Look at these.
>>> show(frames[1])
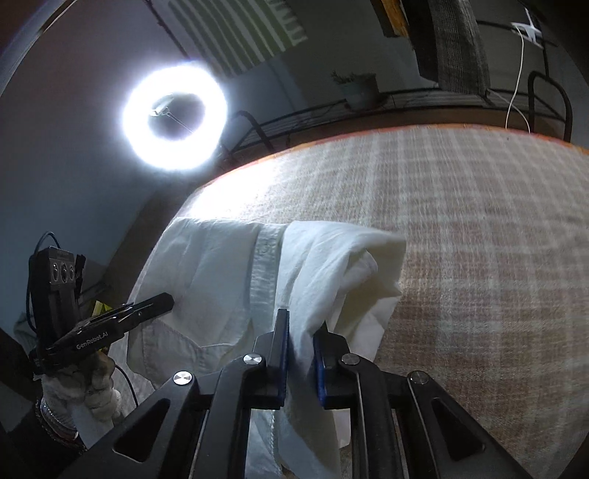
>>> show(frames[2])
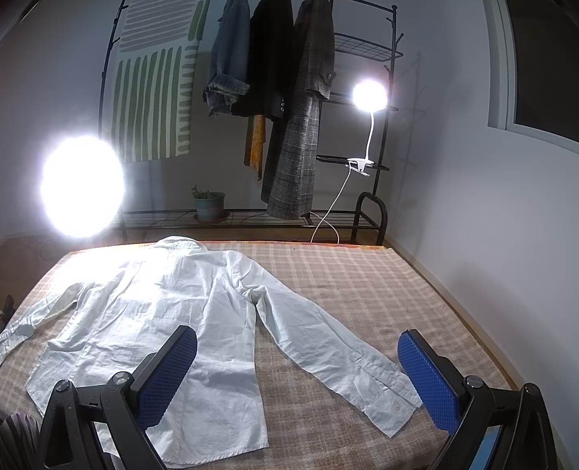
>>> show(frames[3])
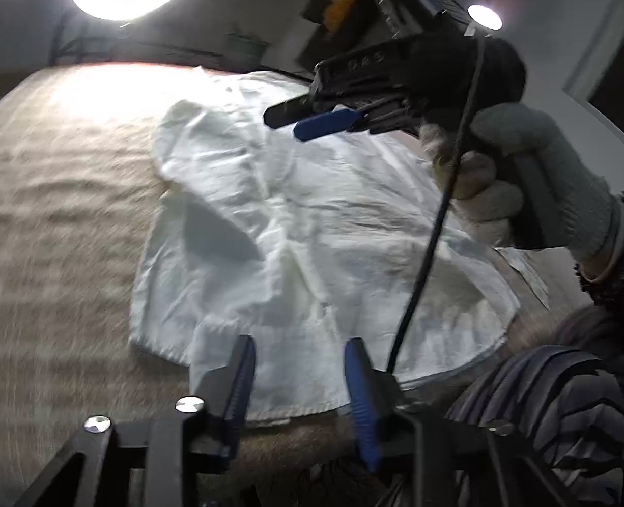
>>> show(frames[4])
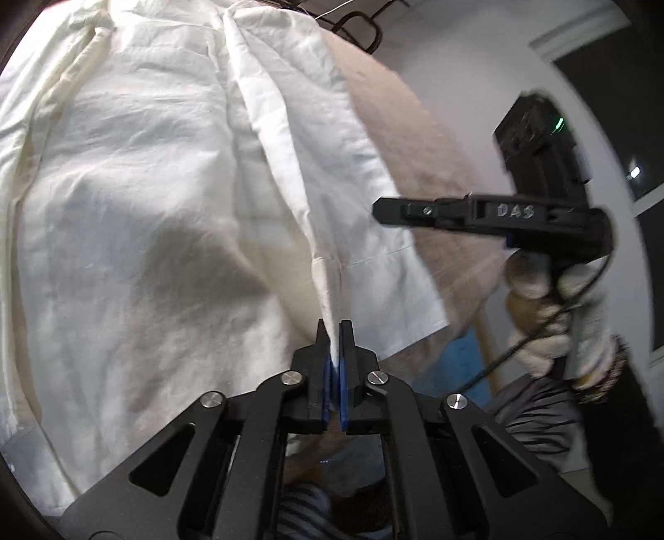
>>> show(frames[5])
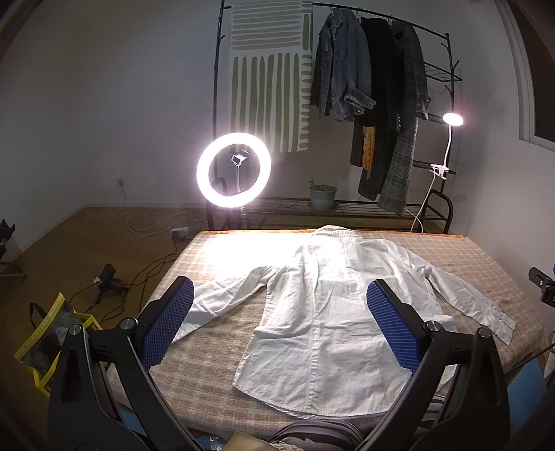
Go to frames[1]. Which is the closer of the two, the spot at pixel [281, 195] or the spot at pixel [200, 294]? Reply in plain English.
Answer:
The closer one is the spot at pixel [200, 294].
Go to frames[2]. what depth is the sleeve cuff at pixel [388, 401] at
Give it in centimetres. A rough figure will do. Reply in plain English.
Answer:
Estimated at 27 cm.
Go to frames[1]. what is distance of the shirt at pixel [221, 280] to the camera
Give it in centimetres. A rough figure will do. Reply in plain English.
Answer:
Looks like 18 cm.
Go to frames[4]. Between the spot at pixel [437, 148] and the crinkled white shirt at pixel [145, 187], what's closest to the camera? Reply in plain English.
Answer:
The crinkled white shirt at pixel [145, 187] is the nearer one.
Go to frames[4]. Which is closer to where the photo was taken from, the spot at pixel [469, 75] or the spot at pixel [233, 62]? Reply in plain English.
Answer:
Looks like the spot at pixel [233, 62].
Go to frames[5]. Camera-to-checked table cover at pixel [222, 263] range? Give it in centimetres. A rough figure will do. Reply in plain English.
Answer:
61 cm.
